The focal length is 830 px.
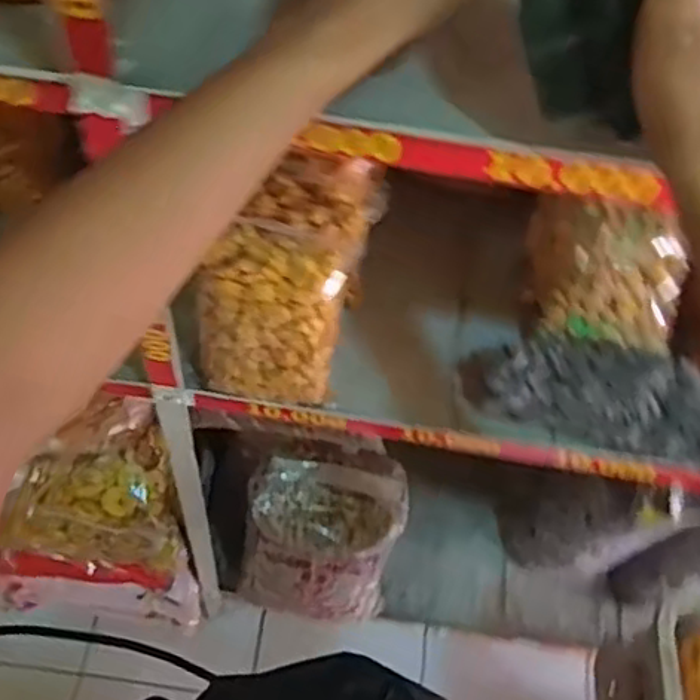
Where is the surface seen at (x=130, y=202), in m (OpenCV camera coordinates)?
(-0.095, -0.063, 0.354)

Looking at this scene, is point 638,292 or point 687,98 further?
point 638,292

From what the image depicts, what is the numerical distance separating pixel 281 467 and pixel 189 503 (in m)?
0.19

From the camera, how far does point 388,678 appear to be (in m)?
0.54

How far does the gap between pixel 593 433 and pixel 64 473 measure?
63.9 cm

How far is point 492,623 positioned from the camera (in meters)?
1.34

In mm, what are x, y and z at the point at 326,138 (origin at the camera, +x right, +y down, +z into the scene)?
(-13, -113, 440)

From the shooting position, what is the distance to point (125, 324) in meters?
0.38

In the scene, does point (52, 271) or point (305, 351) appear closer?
point (52, 271)

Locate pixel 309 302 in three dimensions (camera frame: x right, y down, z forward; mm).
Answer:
(-30, -36, 626)

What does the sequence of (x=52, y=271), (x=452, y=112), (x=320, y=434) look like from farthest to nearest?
(x=320, y=434) > (x=452, y=112) > (x=52, y=271)

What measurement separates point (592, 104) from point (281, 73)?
150 millimetres

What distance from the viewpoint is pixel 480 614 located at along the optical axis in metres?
1.33

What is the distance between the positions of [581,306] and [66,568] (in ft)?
2.72

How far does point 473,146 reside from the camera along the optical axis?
1.459 feet

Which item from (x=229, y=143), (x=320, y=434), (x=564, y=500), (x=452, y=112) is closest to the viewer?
(x=229, y=143)

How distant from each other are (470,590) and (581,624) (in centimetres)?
18.9

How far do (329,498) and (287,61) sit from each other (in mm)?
787

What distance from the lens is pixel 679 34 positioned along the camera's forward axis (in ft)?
1.08

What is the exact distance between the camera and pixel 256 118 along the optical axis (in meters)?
0.38

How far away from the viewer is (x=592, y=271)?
2.420 feet

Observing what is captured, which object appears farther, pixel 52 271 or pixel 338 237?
pixel 338 237

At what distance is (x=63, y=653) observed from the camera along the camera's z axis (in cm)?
139.4
